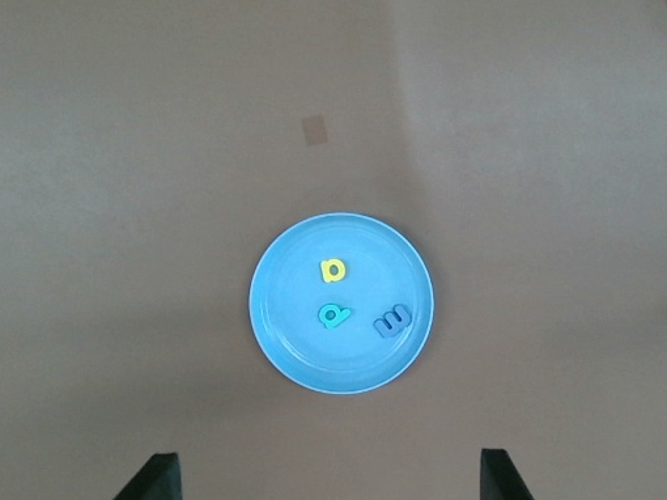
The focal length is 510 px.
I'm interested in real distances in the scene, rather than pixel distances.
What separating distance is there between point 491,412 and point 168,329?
1.250 ft

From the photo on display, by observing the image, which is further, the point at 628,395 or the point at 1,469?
the point at 1,469

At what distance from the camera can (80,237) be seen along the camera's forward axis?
576 millimetres

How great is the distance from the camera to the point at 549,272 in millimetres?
551

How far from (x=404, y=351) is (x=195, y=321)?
23.7 cm

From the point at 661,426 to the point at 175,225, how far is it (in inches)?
23.71

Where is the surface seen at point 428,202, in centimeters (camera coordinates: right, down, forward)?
(10.4, -5.2, 55.2)

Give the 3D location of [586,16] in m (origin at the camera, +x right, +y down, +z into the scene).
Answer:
(0.268, -0.248, 0.527)

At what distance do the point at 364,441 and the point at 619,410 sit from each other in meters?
0.30

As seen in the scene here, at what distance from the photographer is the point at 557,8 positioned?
528 millimetres

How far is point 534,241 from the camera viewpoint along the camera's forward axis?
54.9cm

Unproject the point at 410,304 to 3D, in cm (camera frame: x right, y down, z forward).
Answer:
(8.5, 6.0, 55.4)

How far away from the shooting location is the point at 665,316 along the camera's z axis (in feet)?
1.80

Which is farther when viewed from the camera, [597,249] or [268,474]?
[268,474]

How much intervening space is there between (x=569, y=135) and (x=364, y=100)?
22.6 cm

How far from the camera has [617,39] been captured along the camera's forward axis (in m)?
0.53

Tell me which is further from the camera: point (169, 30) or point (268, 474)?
point (268, 474)

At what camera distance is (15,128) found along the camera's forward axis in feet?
1.87

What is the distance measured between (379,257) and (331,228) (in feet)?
0.20

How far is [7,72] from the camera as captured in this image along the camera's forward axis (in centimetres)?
56.4

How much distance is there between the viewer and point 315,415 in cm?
57.9
